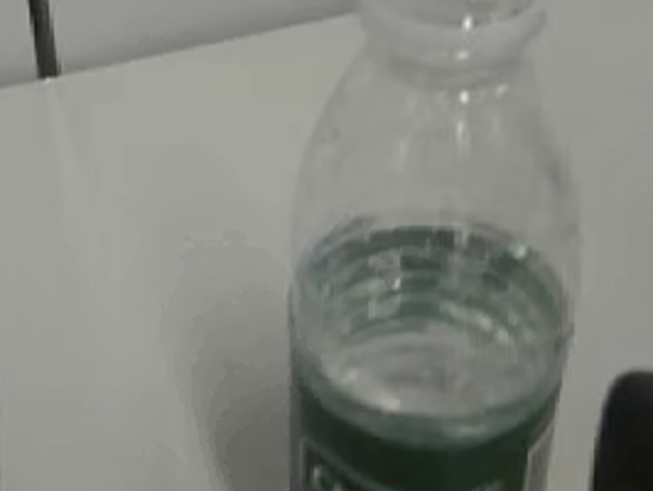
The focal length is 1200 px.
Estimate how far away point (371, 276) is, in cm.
23.2
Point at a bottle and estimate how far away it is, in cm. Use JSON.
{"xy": [435, 364], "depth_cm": 22.8}
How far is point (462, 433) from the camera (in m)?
0.23
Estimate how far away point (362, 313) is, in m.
0.23
